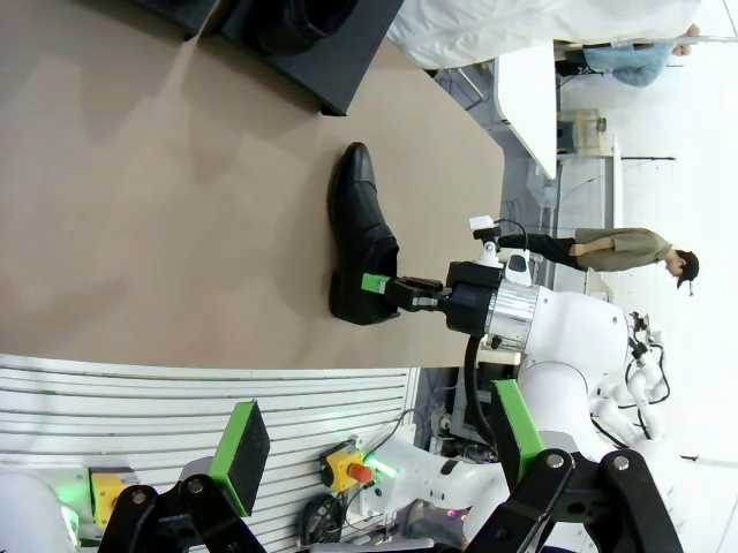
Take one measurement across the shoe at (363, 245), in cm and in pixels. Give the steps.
Actual span: about 27.1 cm
Opposite edges: (361, 144), (365, 324)
Span in the image = sqrt((365 - 361)^2 + (324 - 144)^2) = 180 px
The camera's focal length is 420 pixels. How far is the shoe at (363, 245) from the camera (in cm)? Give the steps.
Distance from the camera = focal length * actual span / span in the image = 420 * 27.1 / 180 = 63.2 cm
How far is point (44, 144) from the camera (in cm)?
31.1
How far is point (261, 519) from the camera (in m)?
0.724
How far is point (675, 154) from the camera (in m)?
2.918
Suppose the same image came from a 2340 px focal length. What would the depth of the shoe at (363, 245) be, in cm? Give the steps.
Distance from the camera = focal length * actual span / span in the image = 2340 * 27.1 / 180 = 352.3 cm
